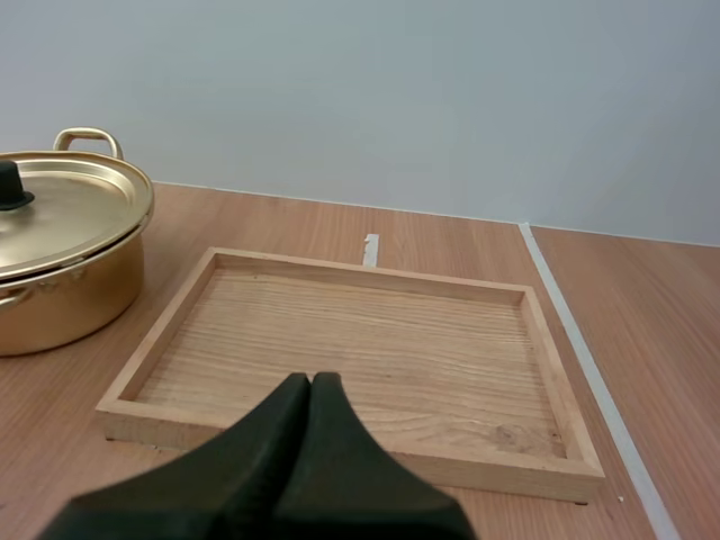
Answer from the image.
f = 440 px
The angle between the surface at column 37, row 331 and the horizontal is 79°.
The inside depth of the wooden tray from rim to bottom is 16 mm.
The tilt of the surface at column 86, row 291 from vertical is 12°.
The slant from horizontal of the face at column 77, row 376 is 0°.
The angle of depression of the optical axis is 35°.
